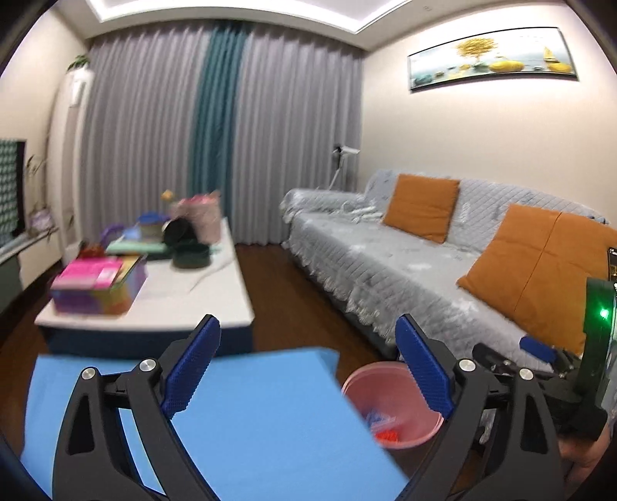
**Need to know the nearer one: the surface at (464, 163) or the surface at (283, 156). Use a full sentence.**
Of the surface at (464, 163) and the surface at (283, 156), the one in front from the camera's view is the surface at (464, 163).

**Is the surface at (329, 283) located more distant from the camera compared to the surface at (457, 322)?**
yes

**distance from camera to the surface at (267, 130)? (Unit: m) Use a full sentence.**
Judging by eye, the surface at (267, 130) is 2.03 metres from the camera.

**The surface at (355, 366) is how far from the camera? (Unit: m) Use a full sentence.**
Along the camera's viewing axis, the surface at (355, 366) is 0.88 metres out.

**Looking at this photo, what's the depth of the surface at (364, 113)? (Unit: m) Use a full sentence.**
The range from the camera to the surface at (364, 113) is 2.23 metres.

